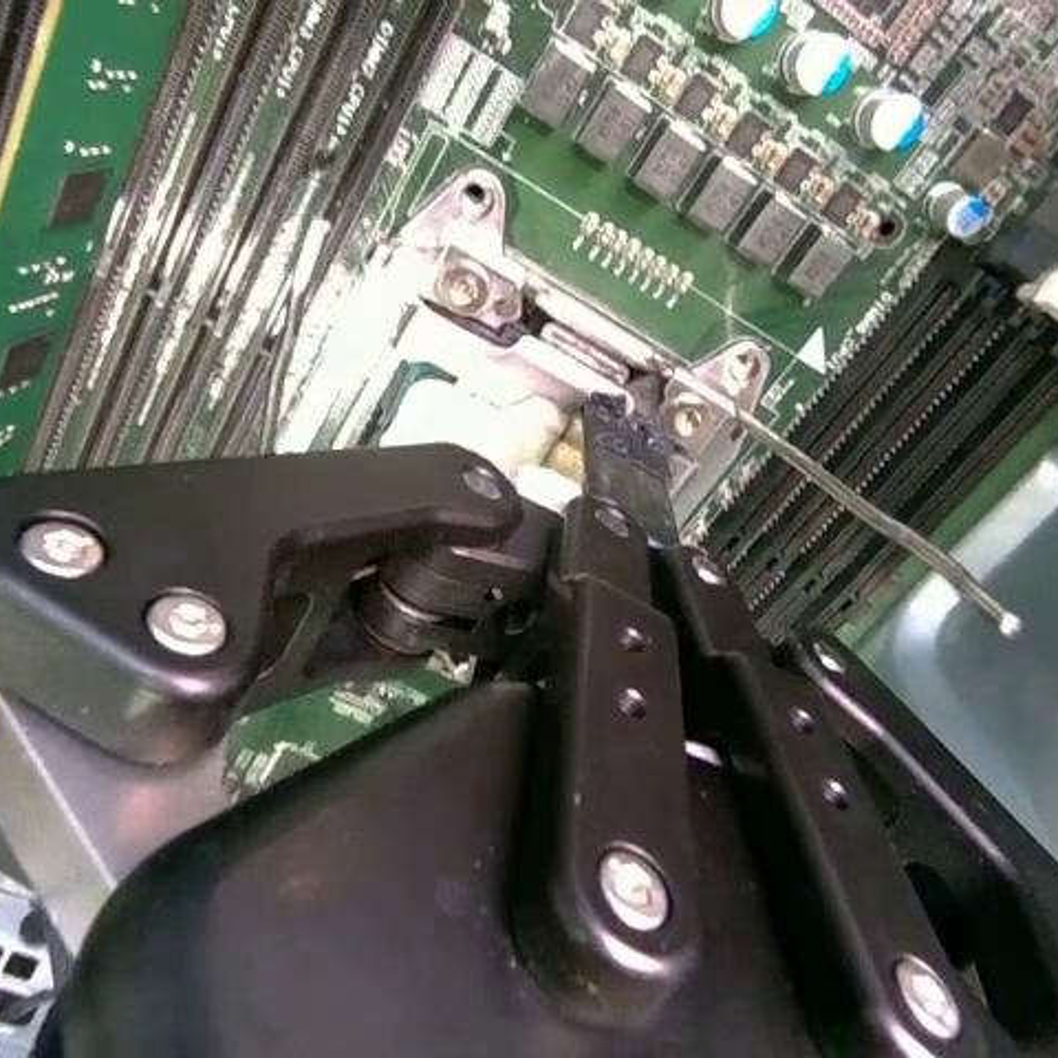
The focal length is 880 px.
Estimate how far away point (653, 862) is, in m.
0.066
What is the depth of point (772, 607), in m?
0.185
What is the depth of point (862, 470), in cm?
16.8
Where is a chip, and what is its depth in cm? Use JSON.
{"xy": [728, 188], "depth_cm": 13.6}
